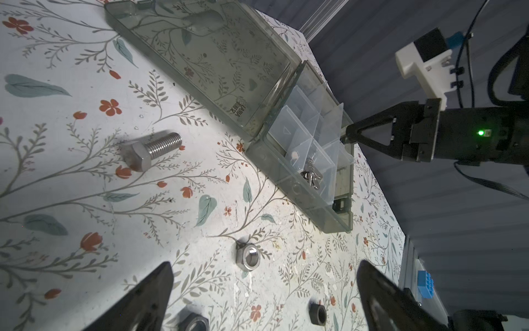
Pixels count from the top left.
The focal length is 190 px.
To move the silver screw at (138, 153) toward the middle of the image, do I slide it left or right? right
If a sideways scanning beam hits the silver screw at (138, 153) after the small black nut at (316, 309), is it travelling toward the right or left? left
